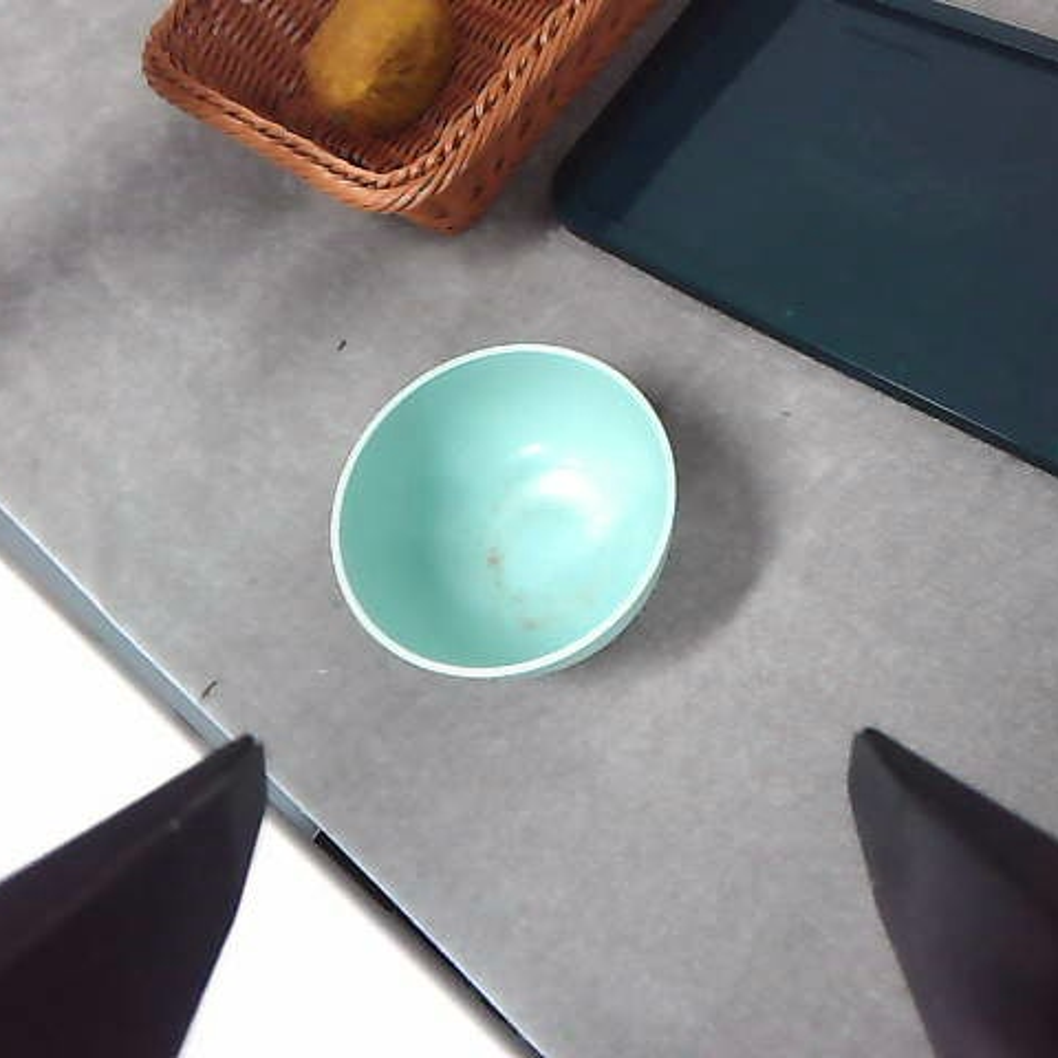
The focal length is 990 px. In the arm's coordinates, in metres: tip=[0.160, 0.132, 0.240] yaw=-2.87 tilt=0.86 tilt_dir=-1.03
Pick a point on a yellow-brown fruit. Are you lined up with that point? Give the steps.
Yellow-brown fruit: at (380, 60)
Going straight down, the gripper lands at: (760, 911)
Error right in the image ≈ -0.124 m
Error up in the image ≈ 0.337 m
Image right, in the arm's axes = (cos(yaw), sin(yaw)) = (cos(-2.87), sin(-2.87)) = (-0.963, -0.268)
Image up, in the arm's axes = (-sin(yaw), cos(yaw)) = (0.268, -0.963)
Move = error right × image right + error up × image up = -0.124 × (-0.963, -0.268) + 0.337 × (0.268, -0.963) = (0.210, -0.291) m
Goal = tip + move = (0.160, 0.132) + (0.210, -0.291) = (0.370, -0.159) m
Distance to move = √(0.210² + (-0.291)²) = 0.359 m
Lined up (within 0.02 m)? 0.359 ≥ 0.02, so no
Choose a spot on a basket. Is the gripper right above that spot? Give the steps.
Basket: at (474, 131)
Going straight down, the gripper lands at: (760, 911)
Error right in the image ≈ -0.077 m
Error up in the image ≈ 0.278 m
Image right, in the arm's axes = (cos(yaw), sin(yaw)) = (cos(-2.87), sin(-2.87)) = (-0.963, -0.268)
Image up, in the arm's axes = (-sin(yaw), cos(yaw)) = (0.268, -0.963)
Move = error right × image right + error up × image up = -0.077 × (-0.963, -0.268) + 0.278 × (0.268, -0.963) = (0.149, -0.247) m
Goal = tip + move = (0.160, 0.132) + (0.149, -0.247) = (0.309, -0.115) m
Distance to move = √(0.149² + (-0.247)²) = 0.288 m
Lined up (within 0.02 m)? 0.288 ≥ 0.02, so no
